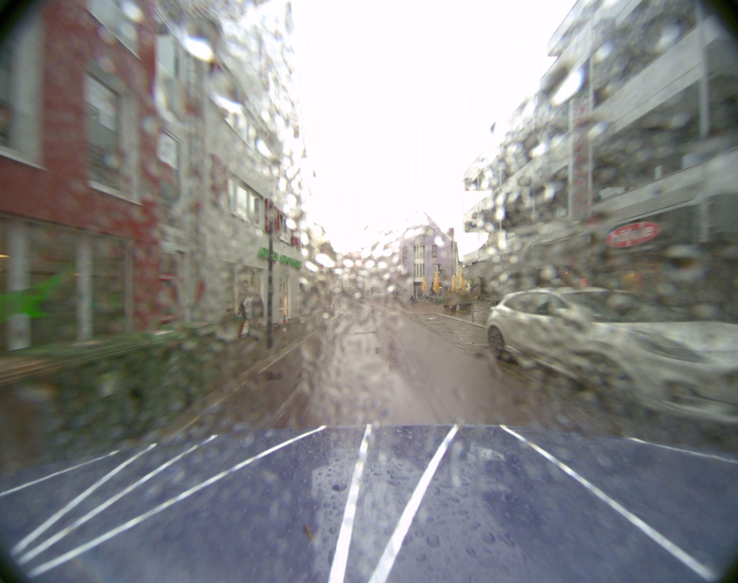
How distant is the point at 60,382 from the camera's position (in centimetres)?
203

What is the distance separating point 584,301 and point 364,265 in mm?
66565

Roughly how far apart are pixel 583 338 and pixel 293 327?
1138 cm

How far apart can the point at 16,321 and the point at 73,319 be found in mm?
602

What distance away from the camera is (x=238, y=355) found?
6.73 m

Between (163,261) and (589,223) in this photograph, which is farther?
(589,223)

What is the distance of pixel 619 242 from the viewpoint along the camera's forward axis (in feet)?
25.1

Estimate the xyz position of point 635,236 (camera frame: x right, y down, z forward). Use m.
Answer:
(7.37, -1.59, 7.19)

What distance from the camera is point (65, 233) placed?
373 centimetres

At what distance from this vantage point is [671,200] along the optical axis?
21.3 ft

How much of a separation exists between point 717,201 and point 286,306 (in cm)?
1401

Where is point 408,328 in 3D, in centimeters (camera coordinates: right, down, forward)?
(164, 146, 1127)

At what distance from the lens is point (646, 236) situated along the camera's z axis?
6898 mm

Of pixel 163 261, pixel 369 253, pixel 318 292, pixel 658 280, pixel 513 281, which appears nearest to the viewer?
pixel 163 261

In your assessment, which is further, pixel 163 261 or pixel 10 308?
pixel 163 261

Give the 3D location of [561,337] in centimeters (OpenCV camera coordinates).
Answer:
(276, 62, 374)

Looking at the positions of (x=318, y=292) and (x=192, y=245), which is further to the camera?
(x=318, y=292)

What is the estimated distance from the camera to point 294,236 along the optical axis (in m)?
13.0

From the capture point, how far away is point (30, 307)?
3.49 metres

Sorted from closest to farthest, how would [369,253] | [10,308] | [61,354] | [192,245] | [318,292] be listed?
[10,308]
[61,354]
[192,245]
[318,292]
[369,253]

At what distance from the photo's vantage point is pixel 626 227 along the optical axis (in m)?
7.48

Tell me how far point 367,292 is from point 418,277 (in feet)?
75.0

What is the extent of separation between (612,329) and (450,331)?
696 cm
